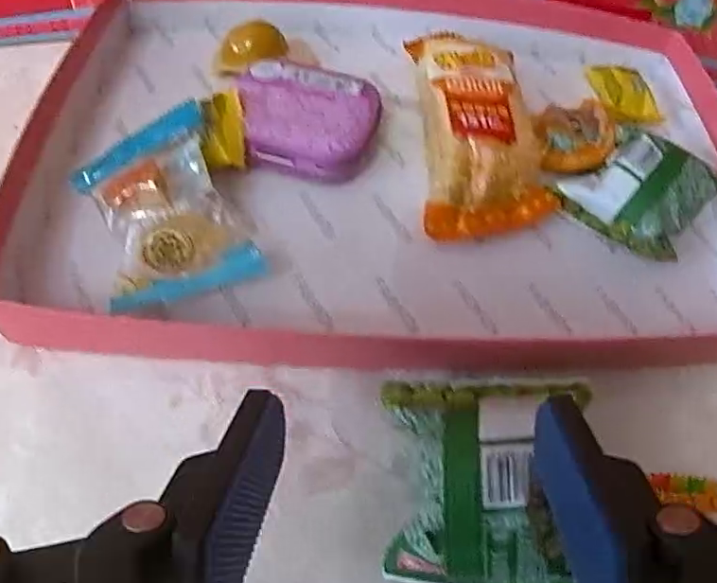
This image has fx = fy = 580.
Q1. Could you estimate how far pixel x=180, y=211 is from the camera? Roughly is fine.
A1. 169 mm

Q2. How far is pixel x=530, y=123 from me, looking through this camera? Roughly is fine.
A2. 207 mm

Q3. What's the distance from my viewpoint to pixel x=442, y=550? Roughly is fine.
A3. 123 mm

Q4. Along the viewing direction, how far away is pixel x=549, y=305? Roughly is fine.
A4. 190 mm

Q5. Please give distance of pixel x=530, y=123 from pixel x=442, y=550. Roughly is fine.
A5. 156 mm

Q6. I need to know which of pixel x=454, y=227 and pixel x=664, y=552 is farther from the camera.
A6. pixel x=454, y=227

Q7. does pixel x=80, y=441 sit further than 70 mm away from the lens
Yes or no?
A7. yes

